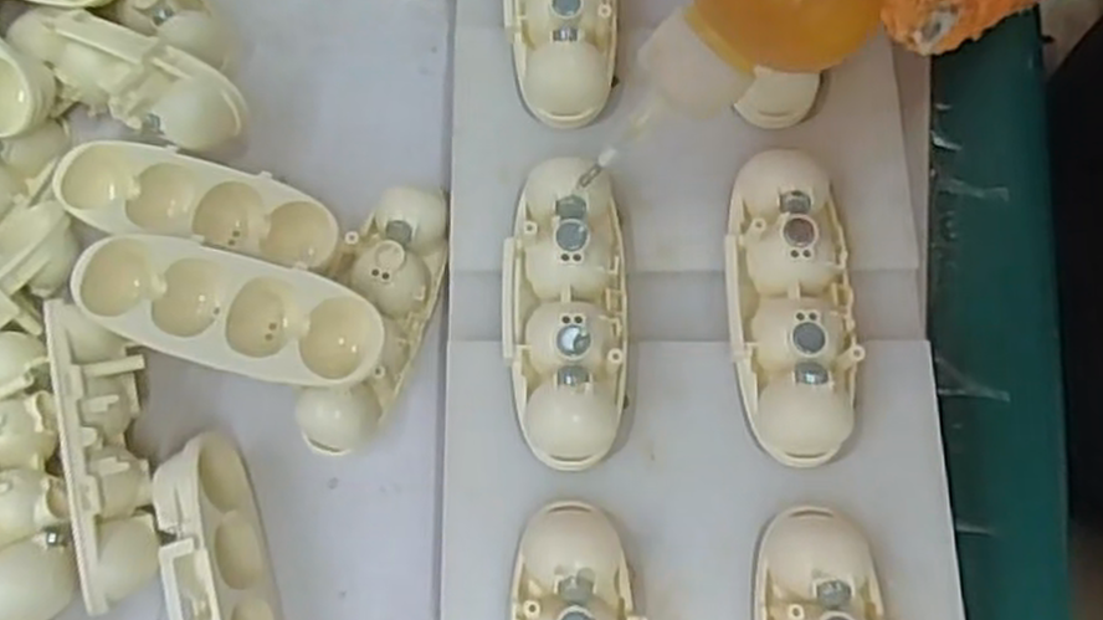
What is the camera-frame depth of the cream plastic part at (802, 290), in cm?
20.0
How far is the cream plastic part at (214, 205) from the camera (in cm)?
22.6
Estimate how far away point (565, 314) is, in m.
0.194
